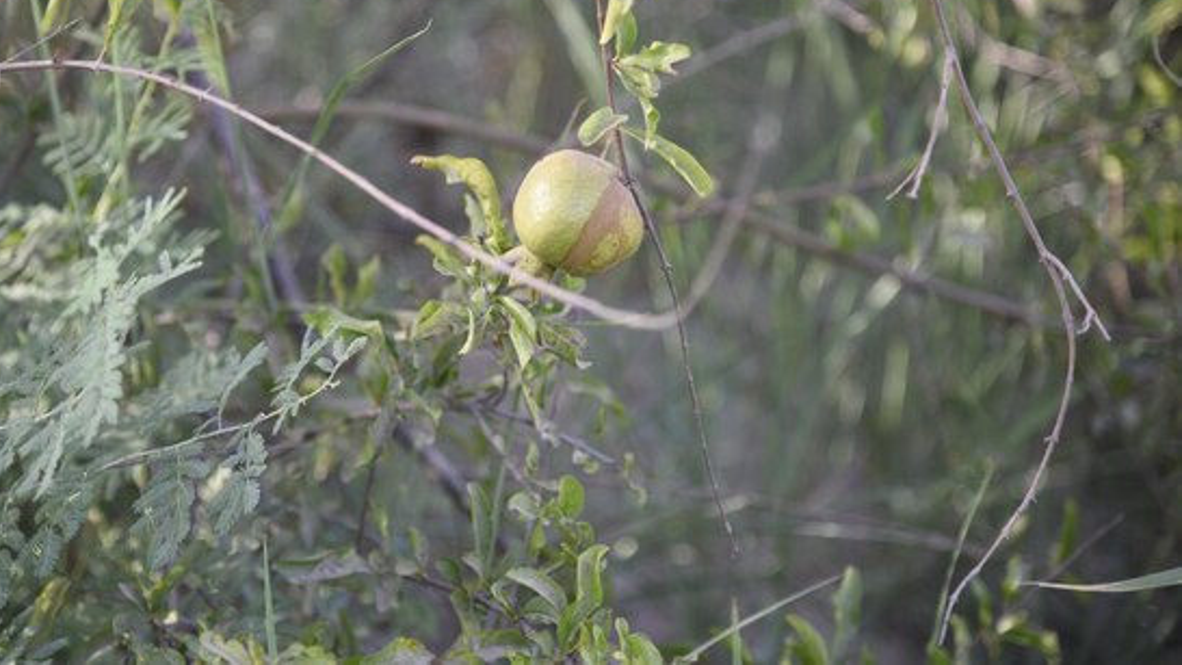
**I need the width of the green fruit.
A) 5.1 centimeters
B) 2.3 centimeters**
A

**Where along the depth axis is the green fruit, counting from the camera?
A) 20.0 centimeters
B) 29.9 centimeters
C) 66.2 centimeters
D) 44.5 centimeters**
C

